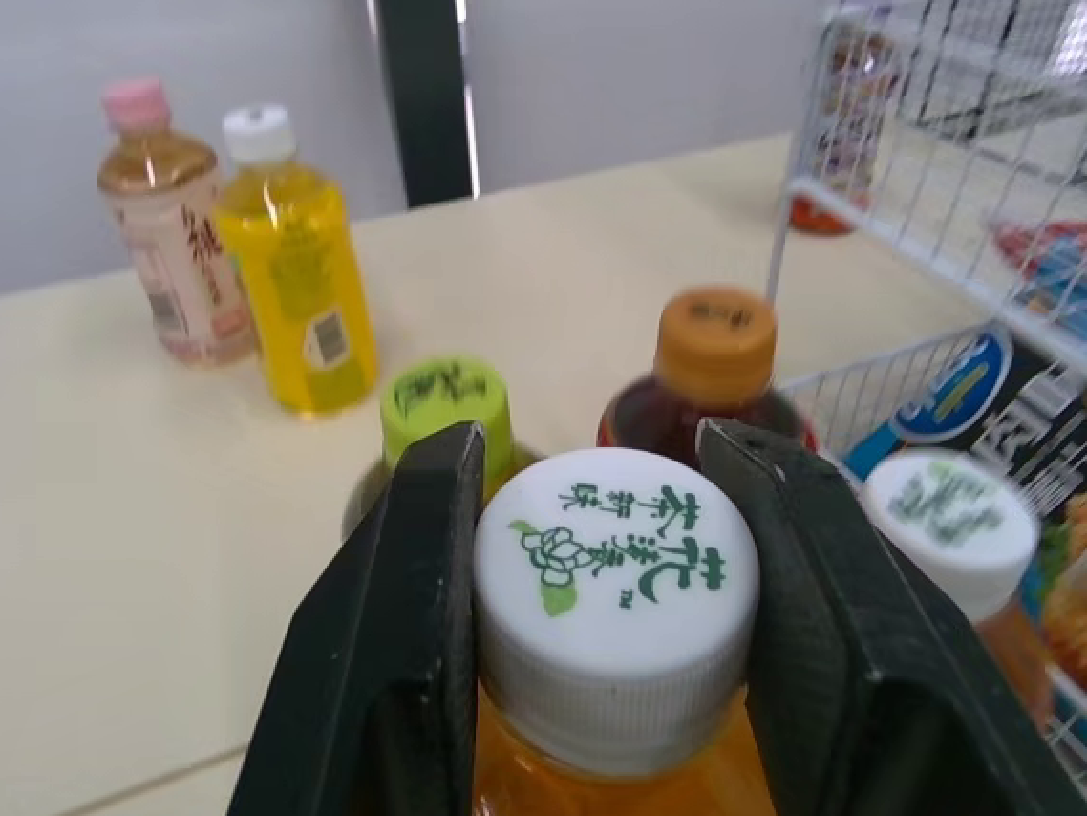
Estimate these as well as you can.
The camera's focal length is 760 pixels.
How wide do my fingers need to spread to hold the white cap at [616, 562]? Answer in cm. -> 2.7 cm
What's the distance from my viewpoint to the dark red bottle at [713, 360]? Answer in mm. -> 188 mm
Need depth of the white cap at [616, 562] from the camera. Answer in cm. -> 7.7 cm
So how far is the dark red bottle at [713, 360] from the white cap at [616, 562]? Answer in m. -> 0.118 m
